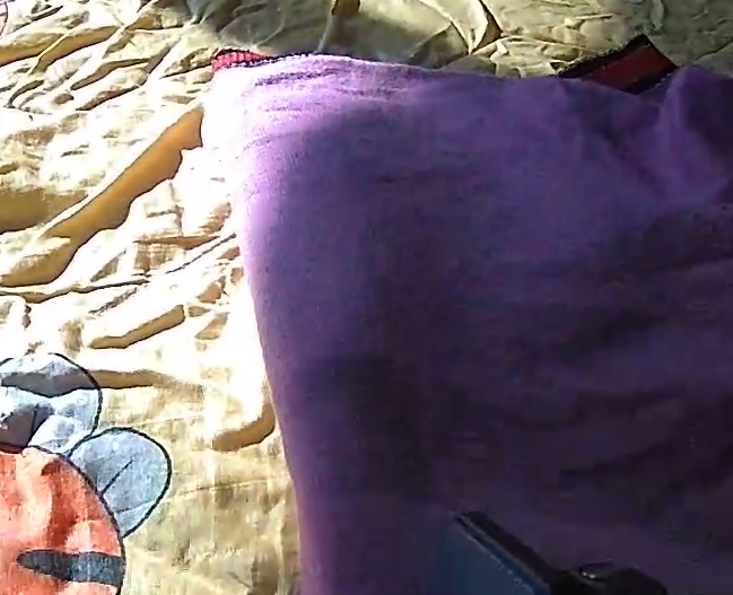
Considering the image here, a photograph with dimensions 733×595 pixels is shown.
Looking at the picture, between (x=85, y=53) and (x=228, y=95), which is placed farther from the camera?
(x=85, y=53)

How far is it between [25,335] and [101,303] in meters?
0.029

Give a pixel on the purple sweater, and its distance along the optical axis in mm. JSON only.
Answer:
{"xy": [572, 295], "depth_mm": 259}

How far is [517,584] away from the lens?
10.8cm

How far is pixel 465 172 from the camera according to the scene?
303 millimetres

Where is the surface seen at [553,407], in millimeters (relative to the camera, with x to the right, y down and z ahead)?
(53, 30, 232)

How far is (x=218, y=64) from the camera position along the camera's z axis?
41.5 cm

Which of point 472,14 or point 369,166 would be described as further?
point 472,14

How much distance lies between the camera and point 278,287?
24.5 centimetres

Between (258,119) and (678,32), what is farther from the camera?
(678,32)

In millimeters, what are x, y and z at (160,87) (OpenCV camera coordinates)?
(-98, -104, 397)

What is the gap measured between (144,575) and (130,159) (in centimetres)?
18.3

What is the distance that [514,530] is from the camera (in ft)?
0.653

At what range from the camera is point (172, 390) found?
257 millimetres

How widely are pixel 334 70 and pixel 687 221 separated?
17.1 cm

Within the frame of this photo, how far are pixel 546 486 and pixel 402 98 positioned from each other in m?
0.189

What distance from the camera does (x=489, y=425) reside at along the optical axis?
0.223 meters

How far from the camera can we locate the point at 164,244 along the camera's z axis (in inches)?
12.19
